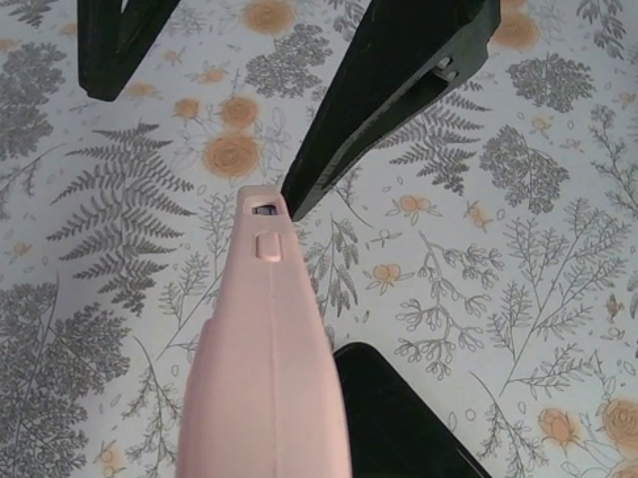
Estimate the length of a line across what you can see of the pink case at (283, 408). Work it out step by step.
Physical size ≈ 2.1 cm
Edge pixels: (184, 408), (343, 408)
Size in the image = 343 - 184 = 159 px
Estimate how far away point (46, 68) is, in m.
0.45
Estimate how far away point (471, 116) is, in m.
0.41
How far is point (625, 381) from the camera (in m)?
0.33
